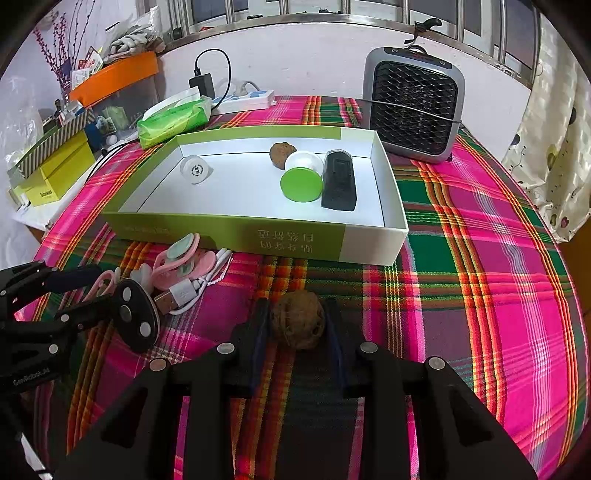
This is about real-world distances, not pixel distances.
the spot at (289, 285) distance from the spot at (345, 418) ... 0.09 m
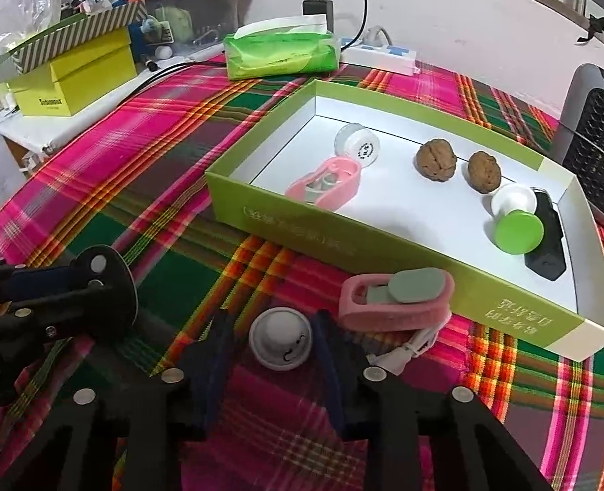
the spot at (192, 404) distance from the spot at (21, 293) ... 0.12 m
